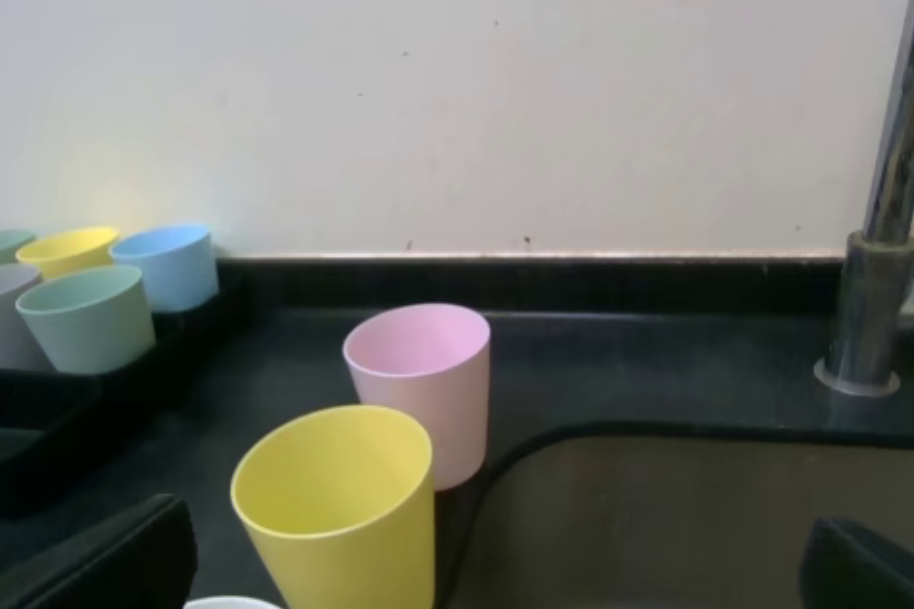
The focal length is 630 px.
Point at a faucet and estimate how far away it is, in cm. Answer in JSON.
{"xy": [888, 304], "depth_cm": 36.0}
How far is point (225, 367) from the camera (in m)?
0.474
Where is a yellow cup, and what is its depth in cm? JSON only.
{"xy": [329, 488], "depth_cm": 27.1}
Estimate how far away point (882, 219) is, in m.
0.353
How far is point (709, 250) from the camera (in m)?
0.495
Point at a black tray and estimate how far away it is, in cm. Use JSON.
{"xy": [0, 431], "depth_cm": 42.8}
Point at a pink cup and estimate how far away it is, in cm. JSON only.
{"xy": [419, 346], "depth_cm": 35.1}
